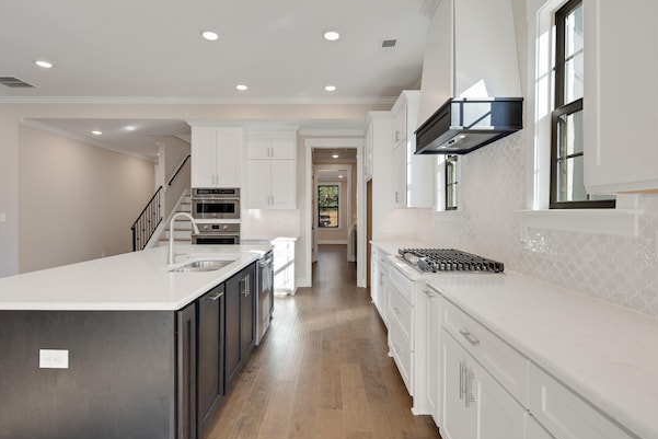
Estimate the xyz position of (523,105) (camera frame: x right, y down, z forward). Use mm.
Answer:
(1142, -666, 2004)

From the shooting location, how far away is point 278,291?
5.29 meters

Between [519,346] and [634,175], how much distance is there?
562 millimetres

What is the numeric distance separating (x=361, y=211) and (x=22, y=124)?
550 cm

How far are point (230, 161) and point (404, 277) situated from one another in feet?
12.5

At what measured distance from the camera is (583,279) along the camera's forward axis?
5.03 ft

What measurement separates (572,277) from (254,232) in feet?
16.6

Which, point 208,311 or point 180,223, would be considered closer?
point 208,311

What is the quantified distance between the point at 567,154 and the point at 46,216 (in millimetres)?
7411

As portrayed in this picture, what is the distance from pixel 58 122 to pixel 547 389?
6.80 metres

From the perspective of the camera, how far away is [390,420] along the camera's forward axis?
210 centimetres

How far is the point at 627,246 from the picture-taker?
4.30ft

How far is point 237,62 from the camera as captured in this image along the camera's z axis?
389 cm

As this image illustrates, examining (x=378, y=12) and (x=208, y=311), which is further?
(x=378, y=12)

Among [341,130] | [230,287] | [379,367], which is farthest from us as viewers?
[341,130]

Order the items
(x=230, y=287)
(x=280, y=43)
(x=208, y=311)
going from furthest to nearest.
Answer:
(x=280, y=43)
(x=230, y=287)
(x=208, y=311)

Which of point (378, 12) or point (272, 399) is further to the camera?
point (378, 12)

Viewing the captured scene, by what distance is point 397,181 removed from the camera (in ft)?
13.8

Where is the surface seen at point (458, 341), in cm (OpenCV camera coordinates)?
(59, 55, 154)

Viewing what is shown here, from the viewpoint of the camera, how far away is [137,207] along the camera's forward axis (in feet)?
29.4

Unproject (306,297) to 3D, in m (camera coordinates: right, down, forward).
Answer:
(-0.35, 1.20, 5.24)

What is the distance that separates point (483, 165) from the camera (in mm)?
2523

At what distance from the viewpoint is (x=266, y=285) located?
3.53m
